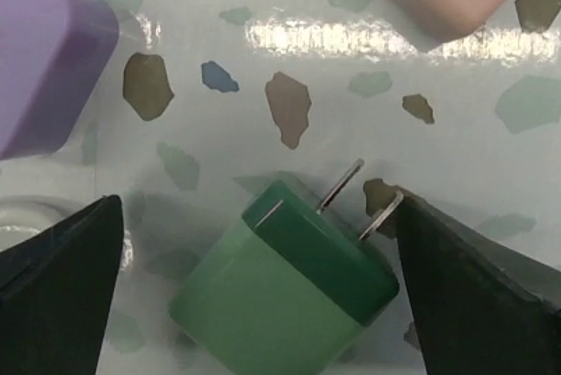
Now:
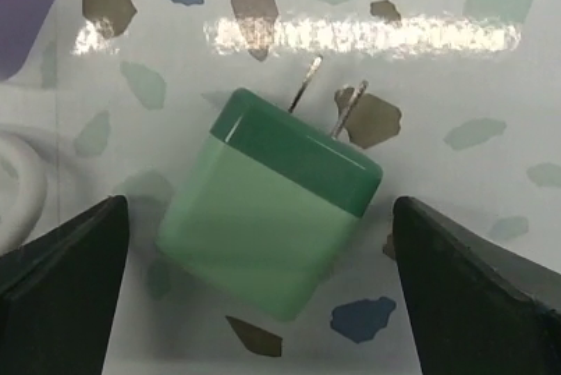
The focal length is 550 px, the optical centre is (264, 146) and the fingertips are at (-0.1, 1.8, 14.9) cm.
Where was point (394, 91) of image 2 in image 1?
[424, 183]
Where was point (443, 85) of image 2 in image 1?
[472, 180]
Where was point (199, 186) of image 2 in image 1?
[220, 267]
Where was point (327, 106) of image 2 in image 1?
[358, 197]
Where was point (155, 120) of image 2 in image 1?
[188, 201]
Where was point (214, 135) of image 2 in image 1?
[244, 220]
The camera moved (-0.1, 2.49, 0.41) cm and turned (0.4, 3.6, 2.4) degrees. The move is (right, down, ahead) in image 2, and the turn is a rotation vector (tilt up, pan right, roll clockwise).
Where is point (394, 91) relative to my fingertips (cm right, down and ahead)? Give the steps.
Same point in image 1: (424, 183)
Lens distortion: small
With the camera's turn undone = (424, 183) rotated by (-0.4, -3.6, -2.4) degrees = (389, 180)
Parallax in y = 180 - 91 = 89 px
Pixels from centre = 180 - 146 = 34 px
Depth = (focal length * move down - pixels from centre * move ahead) / parallax = (550 * 2.49 - 34 * 0.41) / 89 = (1369.5 - 13.94) / 89 = 1355.56 / 89 = 15.2 cm
Right of the camera = (x - centre x) * depth / focal length = (394 - 264) * 15.2 / 550 = 3.6 cm
Down from the camera = (y - centre y) * depth / focal length = (91 - 146) * 15.2 / 550 = -1.5 cm
Offset = (right, down, depth) - fingertips = (3.6, -1.5, 15.2) - (-0.1, 1.8, 14.9) = (3.7, -3.3, 0.3) cm
Is that point where the fingertips would close? no
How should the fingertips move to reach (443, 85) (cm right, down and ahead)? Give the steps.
Same point in image 1: (472, 180)
Lens distortion: small
With the camera's turn undone = (472, 180) rotated by (-0.4, -3.6, -2.4) degrees = (435, 175)
Parallax in y = 175 - 85 = 90 px
Pixels from centre = 175 - 146 = 29 px
Depth = (focal length * move down - pixels from centre * move ahead) / parallax = (550 * 2.49 - 29 * 0.41) / 90 = (1369.5 - 11.89) / 90 = 1357.61 / 90 = 15.1 cm
Right of the camera = (x - centre x) * depth / focal length = (443 - 264) * 15.1 / 550 = 4.9 cm
Down from the camera = (y - centre y) * depth / focal length = (85 - 146) * 15.1 / 550 = -1.7 cm
Offset = (right, down, depth) - fingertips = (4.9, -1.7, 15.1) - (-0.1, 1.8, 14.9) = (5.0, -3.5, 0.2) cm
Is that point where the fingertips would close? no
